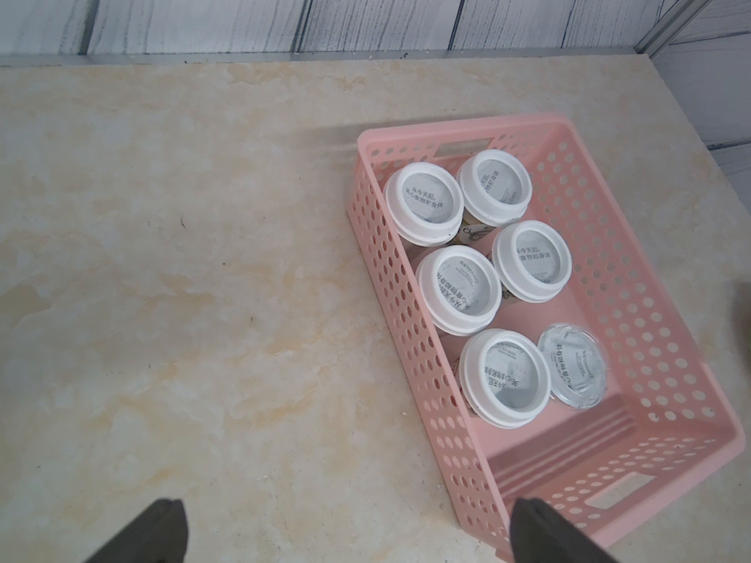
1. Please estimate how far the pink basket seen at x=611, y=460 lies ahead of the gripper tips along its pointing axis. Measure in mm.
168
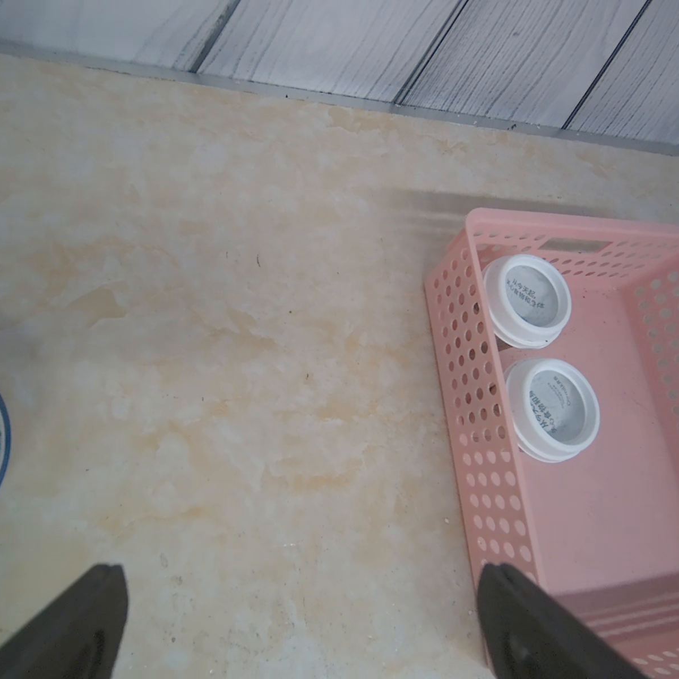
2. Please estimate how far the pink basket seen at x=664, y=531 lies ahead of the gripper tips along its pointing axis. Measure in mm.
174
